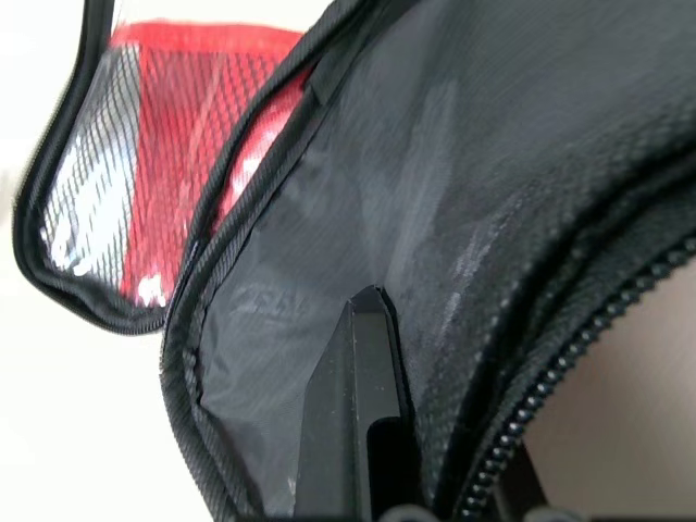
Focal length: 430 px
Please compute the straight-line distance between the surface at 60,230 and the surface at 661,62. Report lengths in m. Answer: Close to 0.192 metres.
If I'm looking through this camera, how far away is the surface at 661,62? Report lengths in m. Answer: It's roughly 0.072 metres from the lens.
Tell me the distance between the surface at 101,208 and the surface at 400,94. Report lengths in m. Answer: Best guess: 0.122 metres.
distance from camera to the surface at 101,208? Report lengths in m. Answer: The depth is 0.164 metres.
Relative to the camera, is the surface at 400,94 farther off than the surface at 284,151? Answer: nope
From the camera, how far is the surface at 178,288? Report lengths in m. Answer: Roughly 0.143 metres.
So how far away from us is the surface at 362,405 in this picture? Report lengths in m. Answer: The surface at 362,405 sits about 0.063 metres away.
